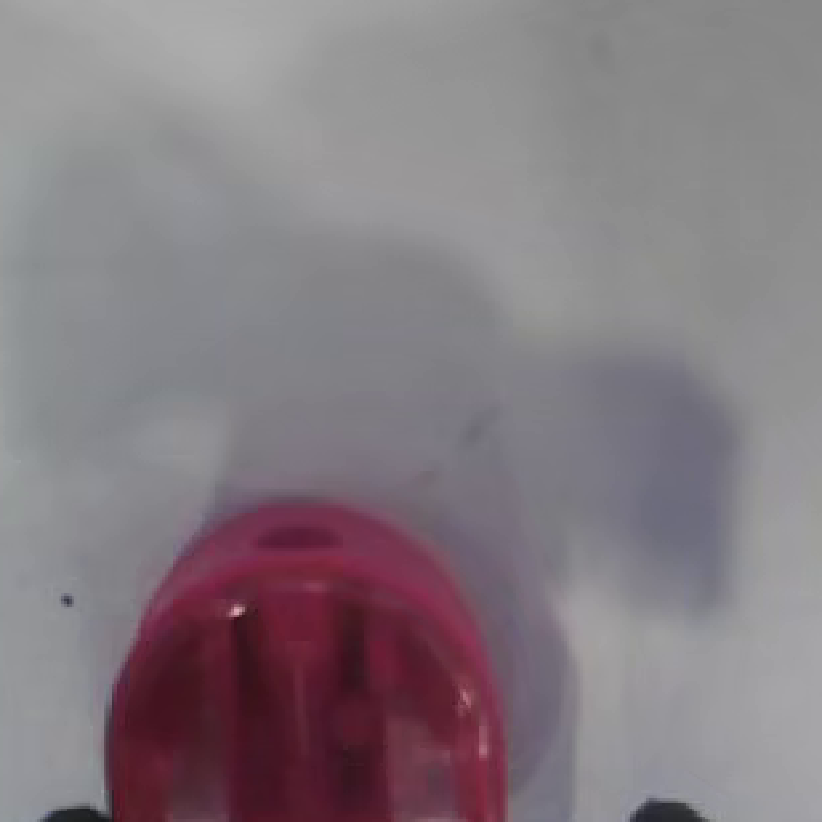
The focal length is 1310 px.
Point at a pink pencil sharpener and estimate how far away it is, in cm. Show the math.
Pixel: (304, 730)
Opposite edges: (110, 722), (501, 722)
Span in pixels = 501 − 110 = 391 px
Actual span ≈ 3.4 cm
Depth = focal length × actual span ÷ span in pixels = 1310 × 3.4 ÷ 391 = 11.4 cm
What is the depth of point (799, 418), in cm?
12.4
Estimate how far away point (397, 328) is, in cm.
12.1
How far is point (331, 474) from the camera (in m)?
0.125
